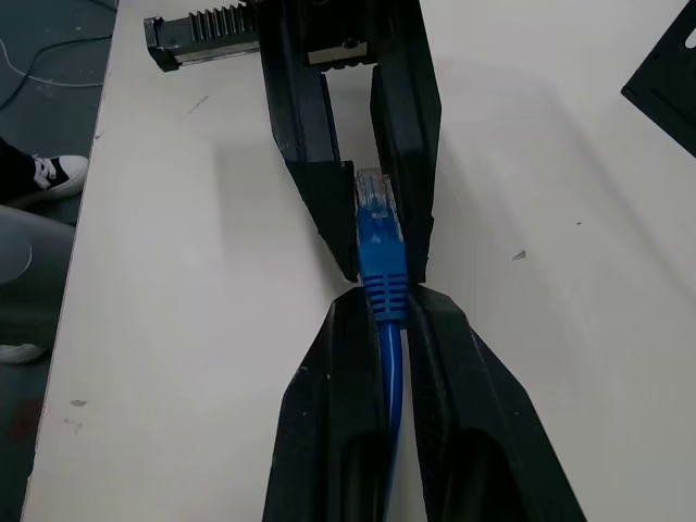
Operator: Say the depth of point column 559, row 119.
Options: 20.5 cm | 6.6 cm | 11.6 cm | 36.3 cm
Robot: 20.5 cm
Operator: depth from camera for point column 423, row 223
Options: 22.4 cm | 10.5 cm
Robot: 10.5 cm
Operator: How far from point column 79, row 306 is point column 107, row 417?
Options: 4.1 cm | 5.9 cm
Robot: 4.1 cm
Operator: Point column 550, row 313 and point column 107, row 417: which of them is farther from the lens?
Options: point column 107, row 417 | point column 550, row 313
Robot: point column 550, row 313
Operator: Point column 654, row 256 is how far from the camera?
Options: 7.8 cm | 37.1 cm | 17.0 cm | 80.7 cm
Robot: 17.0 cm
Operator: Give the 3D distance separating point column 423, row 223 and point column 654, row 256.
Options: 12.4 cm | 27.2 cm
Robot: 12.4 cm
Operator: Compute the depth of point column 79, row 306 in camera coordinates.
Options: 15.0 cm | 23.1 cm | 54.5 cm | 35.5 cm
Robot: 15.0 cm
